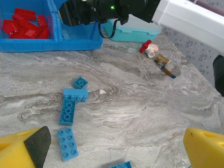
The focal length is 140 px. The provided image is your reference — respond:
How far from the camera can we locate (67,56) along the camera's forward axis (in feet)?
1.540

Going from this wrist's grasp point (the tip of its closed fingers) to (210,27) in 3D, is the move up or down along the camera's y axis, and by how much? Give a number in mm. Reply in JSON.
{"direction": "up", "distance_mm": 141}

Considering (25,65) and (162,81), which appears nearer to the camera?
(25,65)

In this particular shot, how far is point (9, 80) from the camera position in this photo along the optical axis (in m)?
0.354

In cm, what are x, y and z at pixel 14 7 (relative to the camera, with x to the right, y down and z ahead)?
(-35.3, -27.5, 48.5)

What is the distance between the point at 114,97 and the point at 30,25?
0.375 meters

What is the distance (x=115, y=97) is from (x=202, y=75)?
545 millimetres

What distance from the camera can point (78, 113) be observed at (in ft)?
1.195

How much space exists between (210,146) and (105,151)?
0.301 m

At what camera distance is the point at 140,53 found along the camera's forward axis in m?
0.637

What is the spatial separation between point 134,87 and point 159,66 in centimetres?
21.1

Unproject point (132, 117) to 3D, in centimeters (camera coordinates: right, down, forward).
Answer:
(5.5, 10.1, 41.3)

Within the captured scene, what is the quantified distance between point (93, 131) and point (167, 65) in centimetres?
48.1

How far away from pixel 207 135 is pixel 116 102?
13.87 inches

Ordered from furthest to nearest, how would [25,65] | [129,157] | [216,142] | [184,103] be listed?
[184,103], [25,65], [129,157], [216,142]

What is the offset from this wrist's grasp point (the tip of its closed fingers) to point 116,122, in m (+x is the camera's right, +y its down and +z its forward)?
(0.007, 0.072, 0.294)

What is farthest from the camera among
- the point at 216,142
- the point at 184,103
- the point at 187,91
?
the point at 187,91

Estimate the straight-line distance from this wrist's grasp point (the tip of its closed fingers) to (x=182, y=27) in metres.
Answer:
0.270

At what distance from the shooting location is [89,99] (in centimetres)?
40.1

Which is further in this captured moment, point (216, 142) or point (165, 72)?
point (165, 72)

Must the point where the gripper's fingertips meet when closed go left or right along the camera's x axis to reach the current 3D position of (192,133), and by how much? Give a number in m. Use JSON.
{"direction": "right", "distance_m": 0.047}

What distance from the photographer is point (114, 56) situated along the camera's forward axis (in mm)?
561

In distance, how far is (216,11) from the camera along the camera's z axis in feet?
0.835

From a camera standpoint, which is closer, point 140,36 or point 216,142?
point 216,142

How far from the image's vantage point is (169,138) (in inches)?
16.28

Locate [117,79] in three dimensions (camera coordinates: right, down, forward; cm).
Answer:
(1.2, -1.8, 48.8)

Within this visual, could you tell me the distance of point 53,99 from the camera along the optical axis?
363 millimetres
